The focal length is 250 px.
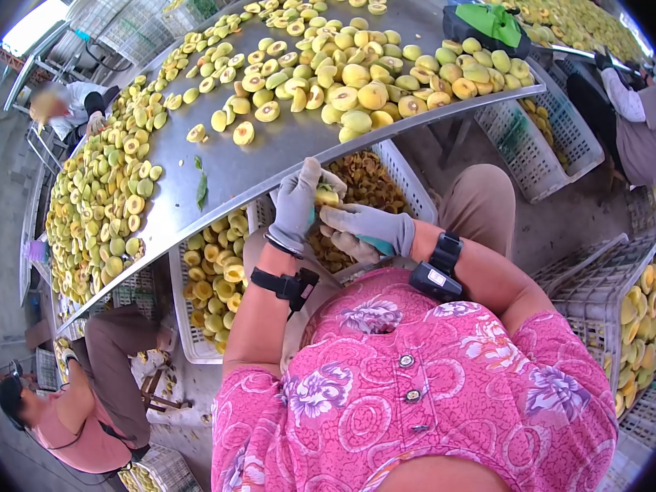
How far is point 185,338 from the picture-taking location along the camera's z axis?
0.689 metres

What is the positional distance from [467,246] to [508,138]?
80.3 cm

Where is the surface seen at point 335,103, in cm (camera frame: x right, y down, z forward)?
(1.7, -30.1, 47.1)

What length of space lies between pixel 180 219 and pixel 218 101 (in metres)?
0.396

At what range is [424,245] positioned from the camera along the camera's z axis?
1.086 ft

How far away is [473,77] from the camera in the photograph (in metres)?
0.418

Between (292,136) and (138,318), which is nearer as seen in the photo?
(292,136)

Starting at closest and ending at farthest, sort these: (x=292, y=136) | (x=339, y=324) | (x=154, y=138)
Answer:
1. (x=339, y=324)
2. (x=292, y=136)
3. (x=154, y=138)

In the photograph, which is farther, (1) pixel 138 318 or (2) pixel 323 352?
(1) pixel 138 318

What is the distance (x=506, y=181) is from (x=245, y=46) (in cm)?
89.9

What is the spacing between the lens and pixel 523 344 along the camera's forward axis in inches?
7.51

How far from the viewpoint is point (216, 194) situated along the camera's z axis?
1.866ft

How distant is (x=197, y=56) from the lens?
725 mm

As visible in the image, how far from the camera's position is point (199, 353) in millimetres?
705

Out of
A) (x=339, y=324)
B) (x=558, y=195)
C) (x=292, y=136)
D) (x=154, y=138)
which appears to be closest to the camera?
(x=339, y=324)

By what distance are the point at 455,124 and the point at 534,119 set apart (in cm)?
46.3

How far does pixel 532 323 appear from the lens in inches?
7.96

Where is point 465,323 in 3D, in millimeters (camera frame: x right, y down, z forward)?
(144, 80, 227)

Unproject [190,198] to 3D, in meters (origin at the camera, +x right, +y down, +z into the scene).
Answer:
(-0.365, -0.129, 0.591)

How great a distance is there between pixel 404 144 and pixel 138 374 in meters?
1.825

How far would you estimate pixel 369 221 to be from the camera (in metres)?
0.340

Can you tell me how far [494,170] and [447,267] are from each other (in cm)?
22.2
